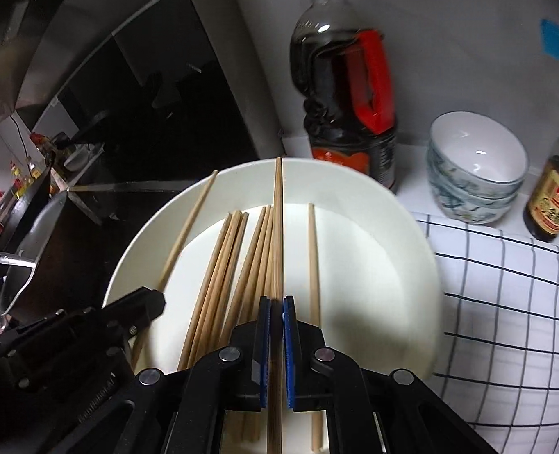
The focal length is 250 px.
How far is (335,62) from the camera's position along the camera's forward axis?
0.571 ft

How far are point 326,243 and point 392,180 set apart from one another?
11.3 cm

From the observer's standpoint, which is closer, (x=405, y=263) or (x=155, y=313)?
(x=155, y=313)

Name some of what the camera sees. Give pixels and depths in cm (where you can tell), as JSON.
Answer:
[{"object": "checked cloth", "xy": [519, 316]}, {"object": "cream plate", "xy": [396, 230], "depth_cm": 19.1}]

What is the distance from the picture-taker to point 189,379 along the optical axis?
2.45 inches

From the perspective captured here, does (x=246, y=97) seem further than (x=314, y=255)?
Yes

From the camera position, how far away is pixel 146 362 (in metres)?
0.206

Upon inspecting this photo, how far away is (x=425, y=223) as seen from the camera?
0.239 meters

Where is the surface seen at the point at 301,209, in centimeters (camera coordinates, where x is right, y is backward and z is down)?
(2.4, -27.7, -2.0)

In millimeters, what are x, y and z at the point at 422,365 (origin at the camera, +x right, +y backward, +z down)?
(87, -117, 81)

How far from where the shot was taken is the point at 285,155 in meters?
0.384

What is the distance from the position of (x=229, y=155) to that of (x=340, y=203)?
17.0 centimetres

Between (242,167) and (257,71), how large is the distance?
14.4 centimetres

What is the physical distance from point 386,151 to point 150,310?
24.4 cm

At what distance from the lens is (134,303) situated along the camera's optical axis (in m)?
0.131

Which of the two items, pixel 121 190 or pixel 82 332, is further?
pixel 121 190

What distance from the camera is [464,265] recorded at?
0.659 ft

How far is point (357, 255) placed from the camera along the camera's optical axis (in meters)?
0.227
